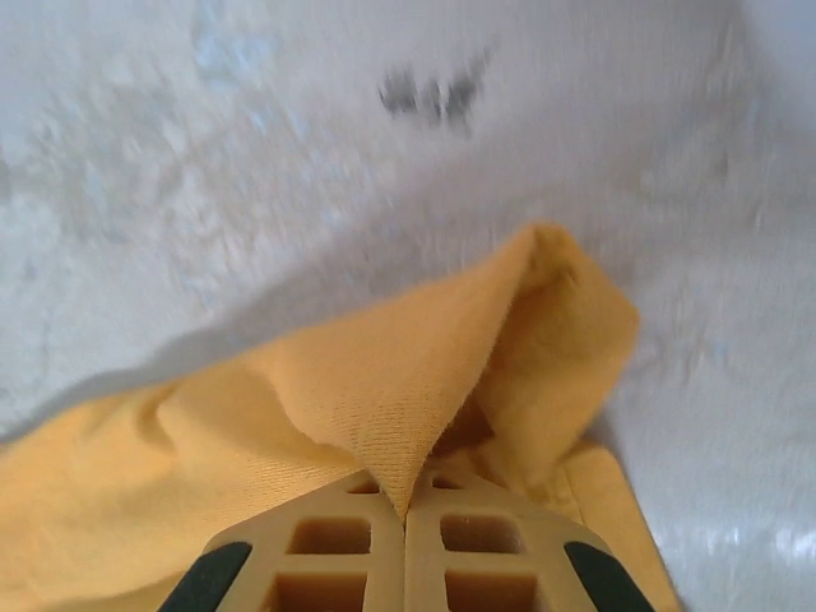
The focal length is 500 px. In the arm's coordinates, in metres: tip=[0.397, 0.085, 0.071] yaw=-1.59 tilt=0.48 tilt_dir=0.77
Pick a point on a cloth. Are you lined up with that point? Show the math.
Cloth: pixel (188, 439)
Where the gripper would land: (470, 402)
Gap right in the image ≈ -0.097 m
Gap up in the image ≈ -0.023 m
Image right, in the arm's axes = (cos(yaw), sin(yaw)) = (cos(-1.59), sin(-1.59)) = (-0.019, -1.000)
Image up, in the arm's axes = (-sin(yaw), cos(yaw)) = (1.000, -0.019)
Move = gap right × image right + gap up × image up = -0.097 × (-0.019, -1.000) + (-0.023) × (1.000, -0.019) = (-0.021, 0.097) m
Target = tip + move = (0.397, 0.085) + (-0.021, 0.097) = (0.376, 0.182) m
Distance to move = √((-0.021)² + 0.097²) = 0.099 m
Lined up (within 0.02 m)? 0.099 ≥ 0.02, so no
